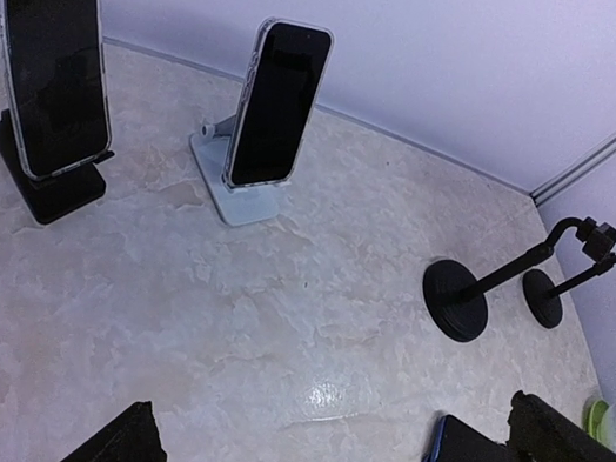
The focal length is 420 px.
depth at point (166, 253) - 34.1 centimeters
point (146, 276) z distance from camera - 32.0 centimeters
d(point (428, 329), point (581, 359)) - 43.6 centimeters
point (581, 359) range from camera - 64.2 centimeters
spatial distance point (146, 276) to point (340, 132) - 34.8 centimeters
